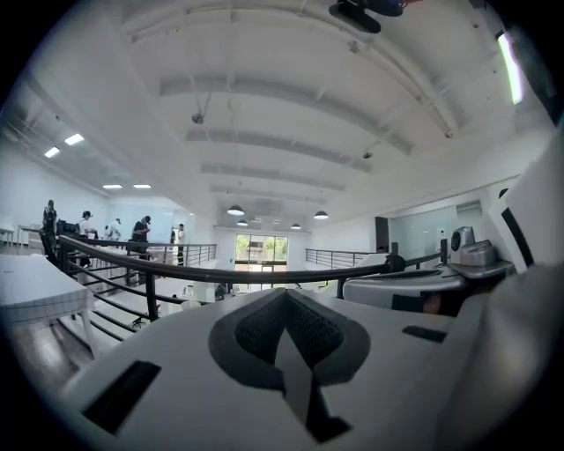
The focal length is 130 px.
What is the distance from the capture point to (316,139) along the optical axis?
10.500 ft

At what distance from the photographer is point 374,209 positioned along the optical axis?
4.26 meters

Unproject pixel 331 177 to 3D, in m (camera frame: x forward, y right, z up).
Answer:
(4.962, 1.865, 1.881)

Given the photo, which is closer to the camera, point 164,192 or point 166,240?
point 164,192

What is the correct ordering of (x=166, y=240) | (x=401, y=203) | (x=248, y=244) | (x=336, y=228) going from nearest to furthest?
(x=401, y=203) < (x=166, y=240) < (x=336, y=228) < (x=248, y=244)

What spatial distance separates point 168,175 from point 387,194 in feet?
20.91

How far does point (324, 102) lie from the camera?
193.8 centimetres

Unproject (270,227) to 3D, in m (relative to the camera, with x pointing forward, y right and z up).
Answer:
(7.597, -0.768, -0.152)

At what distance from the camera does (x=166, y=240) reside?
4.09m

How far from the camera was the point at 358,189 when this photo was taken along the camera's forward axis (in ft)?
16.31

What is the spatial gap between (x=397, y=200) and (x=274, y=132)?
161.92 inches

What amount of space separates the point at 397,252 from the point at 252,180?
5.66 metres

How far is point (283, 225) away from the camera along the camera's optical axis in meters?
7.86

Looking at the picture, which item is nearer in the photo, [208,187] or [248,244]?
[208,187]

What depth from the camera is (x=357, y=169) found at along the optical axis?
4.08m

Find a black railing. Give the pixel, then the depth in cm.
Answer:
[176, 271], 68.0 cm

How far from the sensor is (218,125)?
263.9cm

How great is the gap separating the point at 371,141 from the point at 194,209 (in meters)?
6.11
